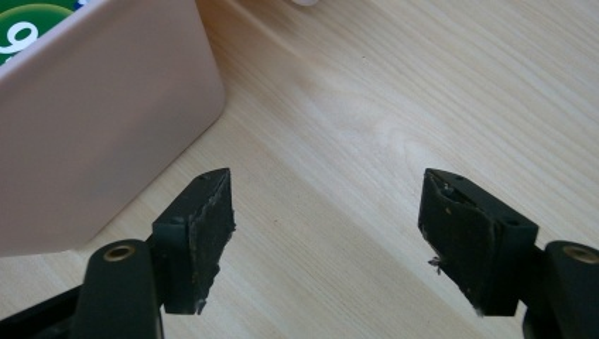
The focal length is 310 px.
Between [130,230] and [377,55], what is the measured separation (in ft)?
0.693

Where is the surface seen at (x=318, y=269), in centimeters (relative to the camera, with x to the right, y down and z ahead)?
(1.2, 6.3, 19.4)

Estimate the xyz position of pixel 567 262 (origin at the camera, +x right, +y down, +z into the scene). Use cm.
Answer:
(5.3, 1.9, 6.1)

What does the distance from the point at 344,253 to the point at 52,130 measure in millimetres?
161

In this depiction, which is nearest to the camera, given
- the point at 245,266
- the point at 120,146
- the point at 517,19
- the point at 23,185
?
the point at 23,185

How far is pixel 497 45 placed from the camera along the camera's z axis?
239mm

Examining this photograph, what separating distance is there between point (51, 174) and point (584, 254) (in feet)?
0.556

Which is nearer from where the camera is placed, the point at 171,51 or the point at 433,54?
the point at 171,51

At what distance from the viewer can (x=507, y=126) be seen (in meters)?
0.223

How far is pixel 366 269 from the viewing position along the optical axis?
0.641ft

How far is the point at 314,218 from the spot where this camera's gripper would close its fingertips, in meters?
0.093

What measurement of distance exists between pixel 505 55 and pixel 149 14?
0.827ft

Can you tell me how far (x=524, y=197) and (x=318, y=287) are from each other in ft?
0.511

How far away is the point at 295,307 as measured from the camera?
7.42 inches

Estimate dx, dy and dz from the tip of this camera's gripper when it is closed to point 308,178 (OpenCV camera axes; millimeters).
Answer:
(-2, 0, 95)

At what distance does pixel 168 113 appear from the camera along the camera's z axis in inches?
6.25

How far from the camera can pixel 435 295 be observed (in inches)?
7.62

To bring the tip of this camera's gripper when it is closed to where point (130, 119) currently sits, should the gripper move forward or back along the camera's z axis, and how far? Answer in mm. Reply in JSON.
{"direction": "forward", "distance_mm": 25}

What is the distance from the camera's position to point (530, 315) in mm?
65

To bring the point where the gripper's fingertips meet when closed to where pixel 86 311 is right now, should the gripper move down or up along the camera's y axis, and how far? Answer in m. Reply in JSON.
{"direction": "down", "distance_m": 0.017}

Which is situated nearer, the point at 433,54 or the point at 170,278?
the point at 170,278

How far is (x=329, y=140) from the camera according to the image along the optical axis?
214 millimetres

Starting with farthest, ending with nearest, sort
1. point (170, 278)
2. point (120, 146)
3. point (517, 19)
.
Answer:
point (517, 19) → point (120, 146) → point (170, 278)

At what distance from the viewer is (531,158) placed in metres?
0.218

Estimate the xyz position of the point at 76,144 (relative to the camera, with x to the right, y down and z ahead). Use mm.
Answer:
(-88, -10, 121)

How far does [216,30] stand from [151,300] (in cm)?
22.1

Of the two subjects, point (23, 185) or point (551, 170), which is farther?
point (551, 170)
